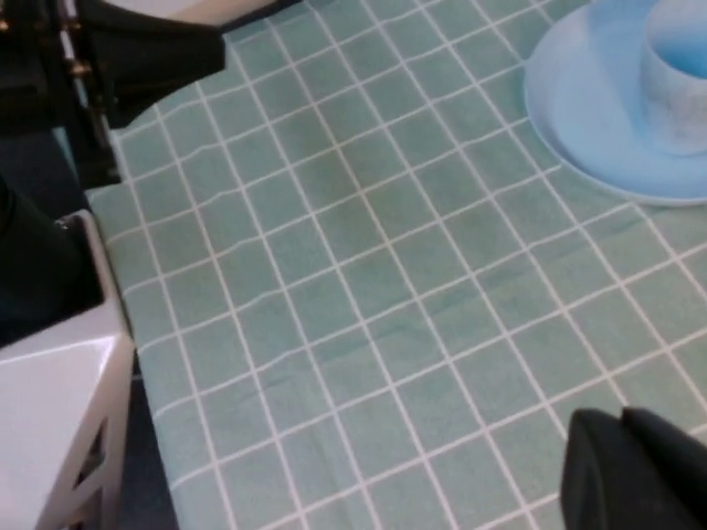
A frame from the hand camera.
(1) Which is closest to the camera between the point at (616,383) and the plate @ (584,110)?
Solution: point at (616,383)
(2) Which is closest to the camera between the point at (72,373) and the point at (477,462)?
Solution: point at (477,462)
